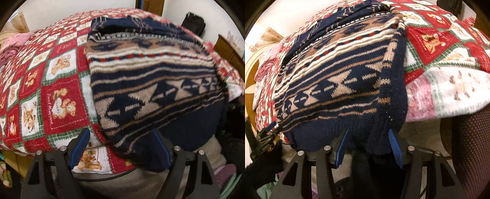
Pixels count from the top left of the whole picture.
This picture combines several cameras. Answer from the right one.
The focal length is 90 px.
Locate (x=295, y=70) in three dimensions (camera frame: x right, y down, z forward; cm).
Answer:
(-20.5, -10.1, 19.4)

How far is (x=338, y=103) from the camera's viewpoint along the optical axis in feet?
0.516

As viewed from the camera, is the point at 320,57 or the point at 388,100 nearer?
the point at 388,100

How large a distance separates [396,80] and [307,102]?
0.174 m

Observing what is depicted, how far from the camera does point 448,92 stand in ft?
0.250

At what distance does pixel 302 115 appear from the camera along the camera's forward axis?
176mm

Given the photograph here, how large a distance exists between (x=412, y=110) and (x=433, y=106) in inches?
1.07

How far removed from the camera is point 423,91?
0.328ft

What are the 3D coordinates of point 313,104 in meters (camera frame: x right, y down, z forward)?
(-0.109, -0.002, 0.165)

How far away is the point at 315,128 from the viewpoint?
6.29 inches

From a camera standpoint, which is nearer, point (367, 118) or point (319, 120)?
point (367, 118)

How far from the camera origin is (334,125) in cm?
14.6

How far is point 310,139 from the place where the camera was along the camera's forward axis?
15.6cm

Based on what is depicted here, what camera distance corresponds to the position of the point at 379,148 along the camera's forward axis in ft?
0.352

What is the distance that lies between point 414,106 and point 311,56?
0.247 metres

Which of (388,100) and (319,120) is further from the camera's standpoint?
(319,120)

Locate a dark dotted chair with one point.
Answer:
(471,145)

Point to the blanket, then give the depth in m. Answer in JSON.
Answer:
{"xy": [436, 50], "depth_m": 0.114}

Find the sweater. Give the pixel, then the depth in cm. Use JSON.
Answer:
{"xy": [340, 76], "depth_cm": 15.3}

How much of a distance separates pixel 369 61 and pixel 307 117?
172mm
